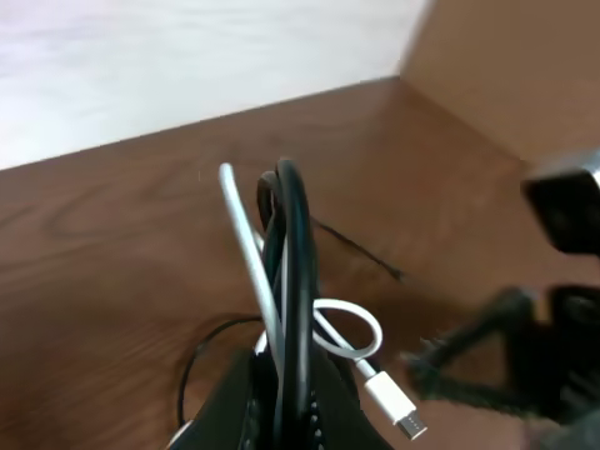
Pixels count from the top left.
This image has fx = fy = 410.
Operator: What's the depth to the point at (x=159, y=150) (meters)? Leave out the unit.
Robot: 0.524
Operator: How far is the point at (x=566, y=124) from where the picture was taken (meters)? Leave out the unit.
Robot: 0.754
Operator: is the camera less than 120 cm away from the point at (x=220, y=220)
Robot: yes
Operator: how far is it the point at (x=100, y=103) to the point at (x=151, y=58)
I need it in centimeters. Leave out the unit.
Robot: 8.0
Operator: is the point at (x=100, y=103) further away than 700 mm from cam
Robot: no
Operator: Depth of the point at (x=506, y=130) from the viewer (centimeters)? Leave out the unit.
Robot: 82.7
